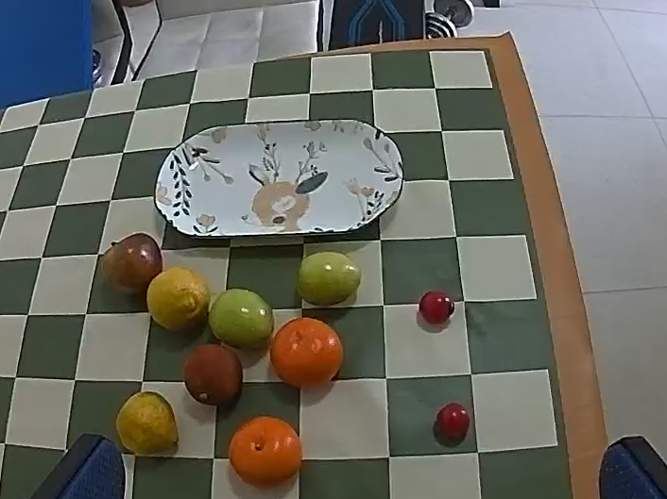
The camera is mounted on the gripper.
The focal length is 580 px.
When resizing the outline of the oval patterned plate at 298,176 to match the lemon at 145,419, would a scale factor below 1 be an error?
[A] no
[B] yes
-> A
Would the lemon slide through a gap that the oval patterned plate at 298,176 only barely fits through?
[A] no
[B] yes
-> B
